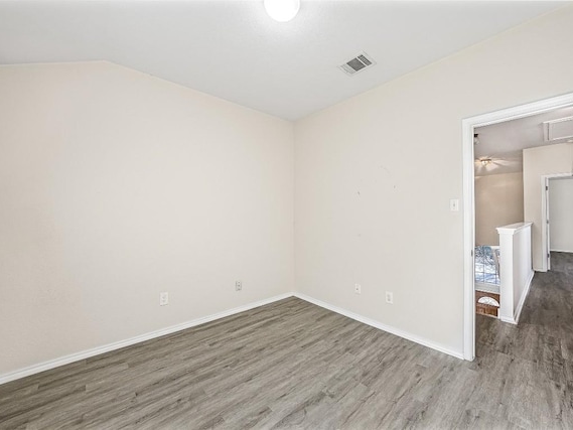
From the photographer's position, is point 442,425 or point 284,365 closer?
point 442,425

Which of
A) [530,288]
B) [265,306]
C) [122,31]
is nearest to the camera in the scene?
[122,31]

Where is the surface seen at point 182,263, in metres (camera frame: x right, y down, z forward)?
(-1.13, 0.53, 2.77)

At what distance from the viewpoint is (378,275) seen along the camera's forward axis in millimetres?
2741

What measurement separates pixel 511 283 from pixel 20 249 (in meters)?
4.78

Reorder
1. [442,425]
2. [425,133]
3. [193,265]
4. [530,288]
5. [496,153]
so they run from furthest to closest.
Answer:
[496,153]
[530,288]
[193,265]
[425,133]
[442,425]

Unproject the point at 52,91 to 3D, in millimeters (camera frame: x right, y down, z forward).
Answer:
(-1909, -1016, 2122)

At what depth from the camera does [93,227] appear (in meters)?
2.28

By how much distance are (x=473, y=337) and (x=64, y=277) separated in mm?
3471

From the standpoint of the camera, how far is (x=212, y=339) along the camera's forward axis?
2525 mm

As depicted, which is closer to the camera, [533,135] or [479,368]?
[479,368]

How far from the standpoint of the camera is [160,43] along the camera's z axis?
2070 mm

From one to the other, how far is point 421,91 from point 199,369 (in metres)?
3.18

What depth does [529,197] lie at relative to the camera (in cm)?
512

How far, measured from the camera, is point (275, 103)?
3161 mm

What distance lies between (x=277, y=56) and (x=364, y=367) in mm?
2751

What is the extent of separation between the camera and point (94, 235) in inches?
89.9

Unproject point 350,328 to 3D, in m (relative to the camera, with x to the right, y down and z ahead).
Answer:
(0.72, 1.25, 2.71)

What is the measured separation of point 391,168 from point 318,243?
4.58ft

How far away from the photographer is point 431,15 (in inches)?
67.3

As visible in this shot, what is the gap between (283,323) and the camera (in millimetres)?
2853

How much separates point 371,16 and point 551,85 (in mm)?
1341

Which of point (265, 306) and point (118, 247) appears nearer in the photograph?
point (118, 247)
